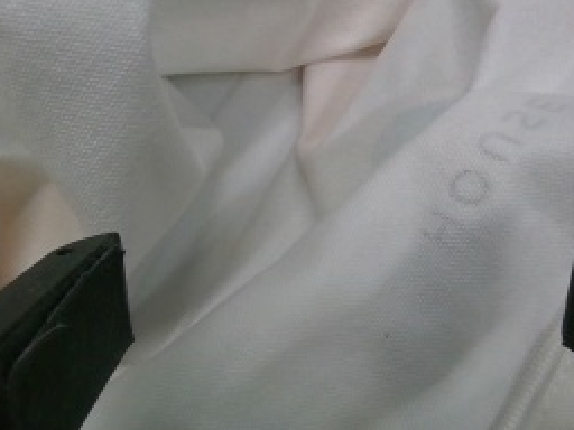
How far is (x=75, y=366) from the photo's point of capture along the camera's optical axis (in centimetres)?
7.3

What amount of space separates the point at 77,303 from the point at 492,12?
0.147m

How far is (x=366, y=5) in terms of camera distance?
20.4 centimetres

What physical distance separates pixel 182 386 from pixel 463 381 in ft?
0.216

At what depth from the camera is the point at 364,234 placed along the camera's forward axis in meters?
0.118

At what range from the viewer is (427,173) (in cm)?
12.0

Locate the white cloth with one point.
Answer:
(328, 202)

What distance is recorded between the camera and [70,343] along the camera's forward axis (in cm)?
7.2

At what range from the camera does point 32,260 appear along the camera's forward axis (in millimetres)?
126

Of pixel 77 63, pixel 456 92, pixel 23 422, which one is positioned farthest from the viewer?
pixel 456 92

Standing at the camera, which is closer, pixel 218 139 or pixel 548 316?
pixel 548 316

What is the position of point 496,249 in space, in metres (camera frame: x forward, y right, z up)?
(0.114, 0.050, -0.008)

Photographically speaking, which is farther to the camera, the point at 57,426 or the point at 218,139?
the point at 218,139

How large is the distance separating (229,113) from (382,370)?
0.396ft

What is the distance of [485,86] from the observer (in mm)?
135

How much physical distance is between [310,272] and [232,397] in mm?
35

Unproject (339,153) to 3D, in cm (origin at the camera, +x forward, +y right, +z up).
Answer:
(17.1, 1.9, 2.2)

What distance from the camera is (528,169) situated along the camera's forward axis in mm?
113
